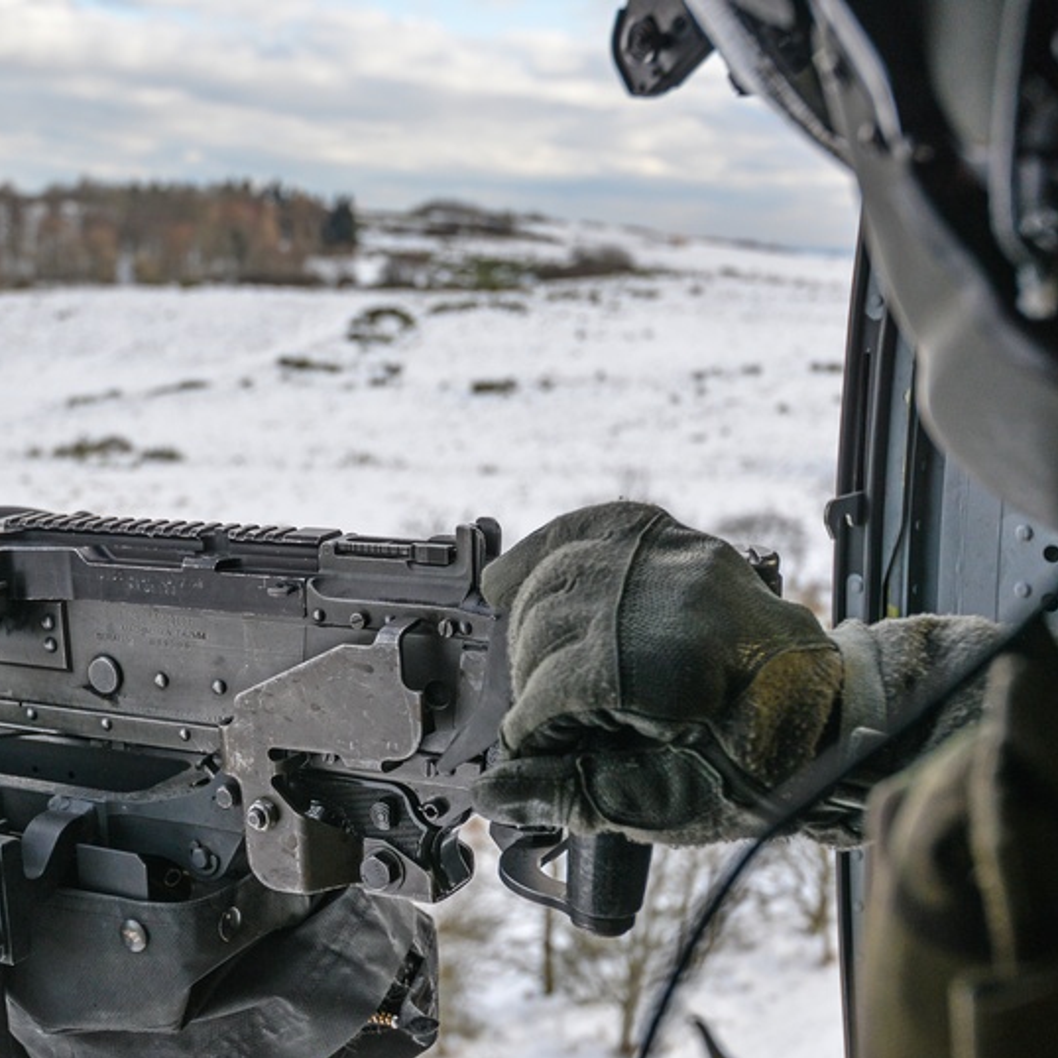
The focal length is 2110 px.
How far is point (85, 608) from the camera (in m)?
0.95
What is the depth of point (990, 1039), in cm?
43.5
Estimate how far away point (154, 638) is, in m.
0.93
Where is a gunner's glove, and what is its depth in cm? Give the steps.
Pixel: (651, 683)
Edges: (482, 581), (797, 769)
Span in the image = √((797 - 482)² + (769 - 581)²) = 367 px
Physical span ≈ 12.4 cm
Depth = focal length · physical span / span in the image = 2110 · 12.4 / 367 = 71.3 cm
